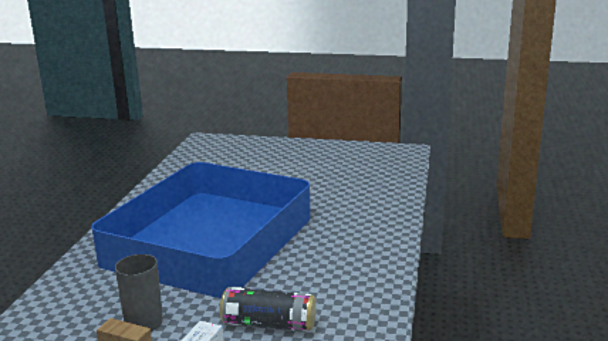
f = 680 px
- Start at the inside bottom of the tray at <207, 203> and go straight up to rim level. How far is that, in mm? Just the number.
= 70
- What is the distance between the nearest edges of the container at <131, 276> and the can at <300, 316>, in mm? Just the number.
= 90
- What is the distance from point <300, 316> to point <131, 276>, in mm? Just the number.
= 243
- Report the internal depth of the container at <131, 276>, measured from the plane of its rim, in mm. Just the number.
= 96
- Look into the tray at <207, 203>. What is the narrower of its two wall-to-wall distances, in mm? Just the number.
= 269
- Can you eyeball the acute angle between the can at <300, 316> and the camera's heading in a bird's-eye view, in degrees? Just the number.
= 77
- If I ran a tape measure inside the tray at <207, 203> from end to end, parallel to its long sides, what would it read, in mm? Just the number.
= 315
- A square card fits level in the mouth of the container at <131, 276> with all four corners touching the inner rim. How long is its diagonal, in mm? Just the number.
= 56
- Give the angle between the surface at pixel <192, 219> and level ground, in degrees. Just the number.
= 0
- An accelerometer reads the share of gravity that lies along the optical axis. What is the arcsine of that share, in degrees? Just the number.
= 23
